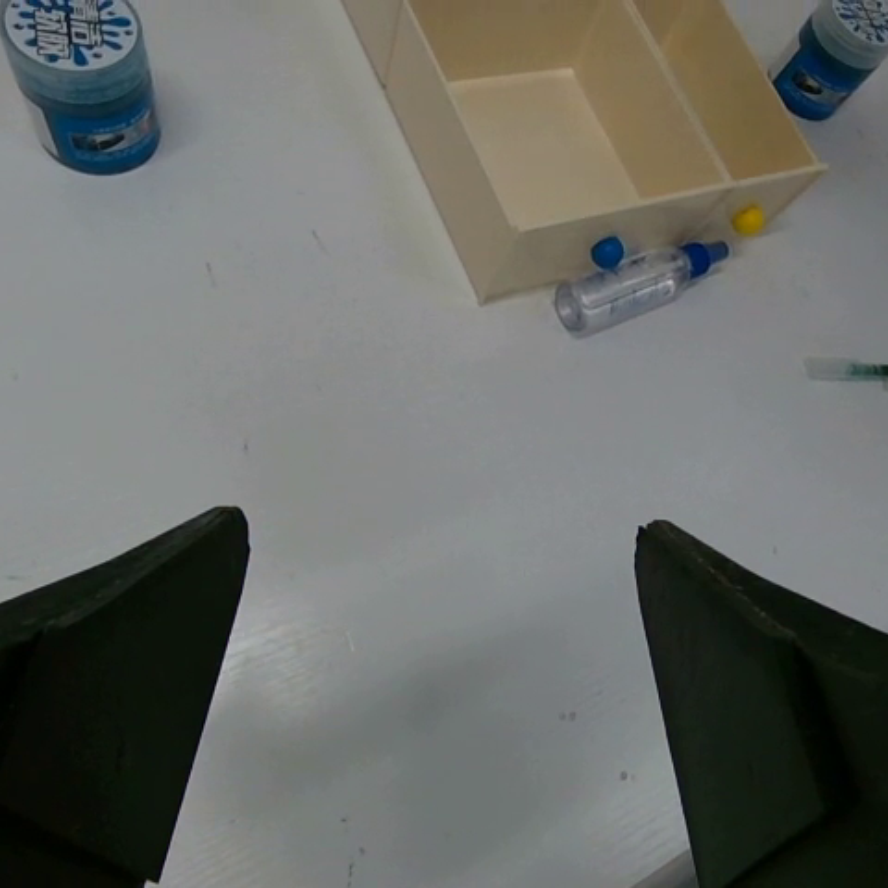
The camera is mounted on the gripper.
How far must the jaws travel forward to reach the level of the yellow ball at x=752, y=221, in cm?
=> 32.6 cm from the fingertips.
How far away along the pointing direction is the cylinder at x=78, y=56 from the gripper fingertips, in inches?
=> Still 10.9 in.
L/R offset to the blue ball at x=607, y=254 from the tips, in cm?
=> Just about 8.6 cm to the right.
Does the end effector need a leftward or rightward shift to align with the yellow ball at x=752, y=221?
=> From what I can see, right.
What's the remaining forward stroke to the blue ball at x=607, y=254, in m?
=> 0.275 m forward.
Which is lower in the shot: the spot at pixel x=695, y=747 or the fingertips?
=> In the shot, the spot at pixel x=695, y=747 appears lower than the fingertips.
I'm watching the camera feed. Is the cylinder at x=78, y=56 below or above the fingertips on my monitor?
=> The cylinder at x=78, y=56 appears above the fingertips in the camera image.
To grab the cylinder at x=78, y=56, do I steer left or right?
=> The cylinder at x=78, y=56? left.
